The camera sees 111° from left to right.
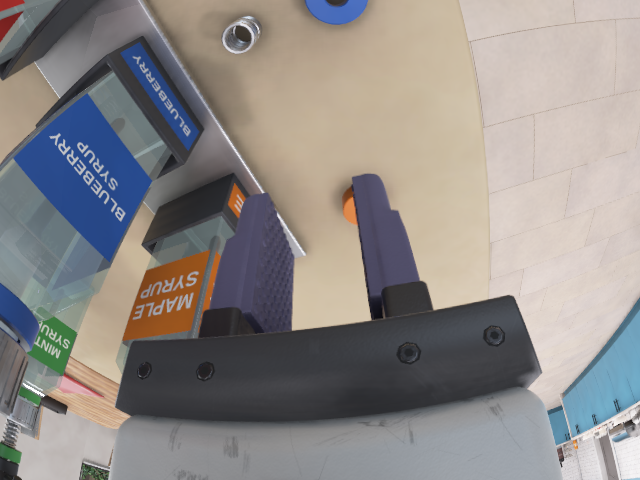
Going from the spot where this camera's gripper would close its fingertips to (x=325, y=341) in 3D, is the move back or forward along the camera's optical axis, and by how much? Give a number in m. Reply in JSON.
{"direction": "back", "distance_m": 0.066}

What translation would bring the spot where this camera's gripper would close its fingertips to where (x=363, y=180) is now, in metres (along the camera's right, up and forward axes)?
(0.015, 0.013, -0.020)

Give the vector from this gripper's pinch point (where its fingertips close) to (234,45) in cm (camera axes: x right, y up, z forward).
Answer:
(-4.2, 8.8, 0.8)

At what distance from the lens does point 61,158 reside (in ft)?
0.293

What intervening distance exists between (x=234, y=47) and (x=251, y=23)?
15mm

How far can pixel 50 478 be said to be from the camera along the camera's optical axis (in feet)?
6.253

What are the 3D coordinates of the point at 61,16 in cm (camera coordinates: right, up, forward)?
(-12.5, 10.8, 9.8)

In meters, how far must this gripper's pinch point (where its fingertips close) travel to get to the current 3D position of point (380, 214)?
0.038

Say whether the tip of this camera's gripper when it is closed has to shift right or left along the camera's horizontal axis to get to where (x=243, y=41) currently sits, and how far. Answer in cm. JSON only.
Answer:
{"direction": "left", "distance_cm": 4.1}

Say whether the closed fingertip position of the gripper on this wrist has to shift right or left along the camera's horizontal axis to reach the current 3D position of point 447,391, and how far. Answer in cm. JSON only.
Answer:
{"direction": "right", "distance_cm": 2.3}

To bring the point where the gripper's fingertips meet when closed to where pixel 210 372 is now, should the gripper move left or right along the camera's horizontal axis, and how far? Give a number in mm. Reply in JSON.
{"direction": "left", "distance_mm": 24}

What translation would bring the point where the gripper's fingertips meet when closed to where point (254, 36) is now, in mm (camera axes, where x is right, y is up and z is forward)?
(-30, 86, -1)

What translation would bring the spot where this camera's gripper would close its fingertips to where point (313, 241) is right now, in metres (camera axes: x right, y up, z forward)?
(-0.005, -0.009, 0.134)

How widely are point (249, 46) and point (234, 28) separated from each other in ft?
0.084

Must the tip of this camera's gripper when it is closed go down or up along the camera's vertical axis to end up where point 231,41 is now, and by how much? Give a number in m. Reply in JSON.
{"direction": "up", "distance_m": 0.090}

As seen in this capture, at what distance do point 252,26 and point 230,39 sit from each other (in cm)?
1.6

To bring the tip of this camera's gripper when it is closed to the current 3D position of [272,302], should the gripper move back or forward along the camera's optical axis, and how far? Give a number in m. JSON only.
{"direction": "back", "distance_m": 0.028}

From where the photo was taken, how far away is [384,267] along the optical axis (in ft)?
0.273

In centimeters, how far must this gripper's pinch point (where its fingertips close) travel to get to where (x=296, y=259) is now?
15.2

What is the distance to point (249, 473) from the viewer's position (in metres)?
0.048
